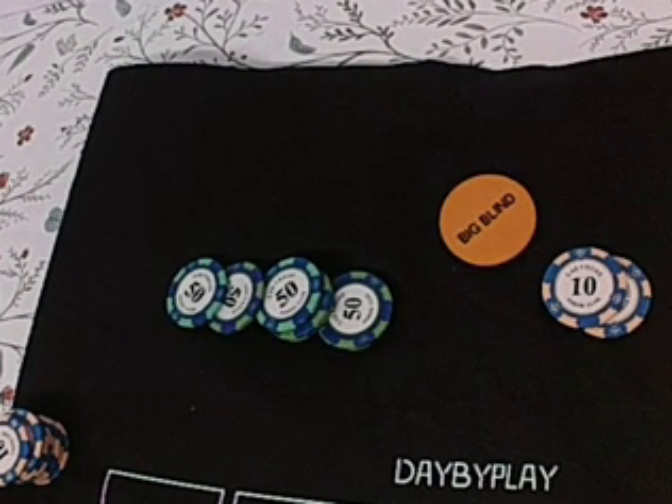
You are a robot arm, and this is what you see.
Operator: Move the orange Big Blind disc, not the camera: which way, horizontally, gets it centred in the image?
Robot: Left.
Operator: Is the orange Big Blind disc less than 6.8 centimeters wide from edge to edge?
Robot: Yes.
